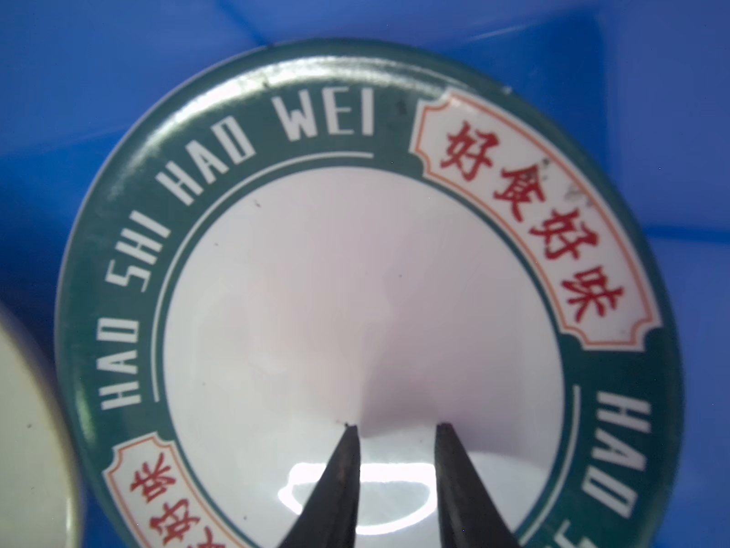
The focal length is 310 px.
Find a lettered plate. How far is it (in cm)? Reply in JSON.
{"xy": [353, 246], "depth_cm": 9.2}
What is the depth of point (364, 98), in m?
0.078
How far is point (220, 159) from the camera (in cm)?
8.9
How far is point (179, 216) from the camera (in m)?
0.095
